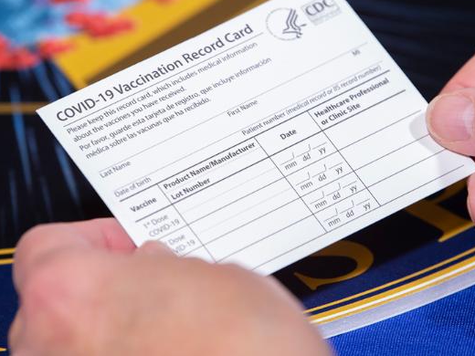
Taking 20 centimeters as the threshold, is the covid-19 vaccination record card located at column 257, row 136 beyond it from the camera?
A. No
B. Yes
=> B.
depth from camera for point column 197, row 68
A. 38.9 centimeters
B. 19.6 centimeters
=> A.
Could you tell me how far apart point column 197, row 68 and the covid-19 vaccination record card located at column 257, row 136 really are?
A. 2.8 centimeters
B. 6.0 centimeters
=> A.
How far off is point column 396, row 136 from whoever took this picture?
A. 38.6 centimeters
B. 18.5 centimeters
=> A.
From where this photo was taken, how far away is point column 82, row 285?
A. 30.6 centimeters
B. 16.5 centimeters
C. 4.8 centimeters
D. 8.9 centimeters
=> A.
Depth to point column 151, row 215, please.
A. 36.5 centimeters
B. 18.0 centimeters
=> A.
Straight-line distance, point column 82, row 285 to point column 151, row 215?
A. 6.2 centimeters
B. 3.2 centimeters
=> A.
